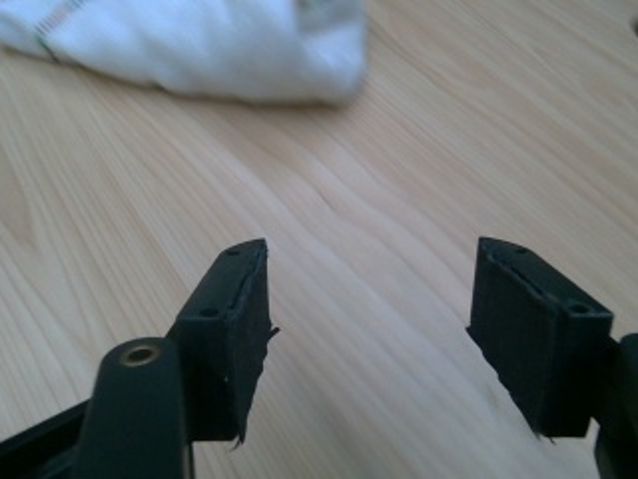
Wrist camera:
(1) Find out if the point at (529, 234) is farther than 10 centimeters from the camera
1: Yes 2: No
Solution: 1
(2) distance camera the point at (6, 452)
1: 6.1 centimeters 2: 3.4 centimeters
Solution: 1
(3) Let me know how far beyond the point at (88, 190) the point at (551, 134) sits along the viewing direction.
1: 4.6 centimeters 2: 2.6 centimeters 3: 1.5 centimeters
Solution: 1
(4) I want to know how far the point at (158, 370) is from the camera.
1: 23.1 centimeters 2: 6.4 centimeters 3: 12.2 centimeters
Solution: 2
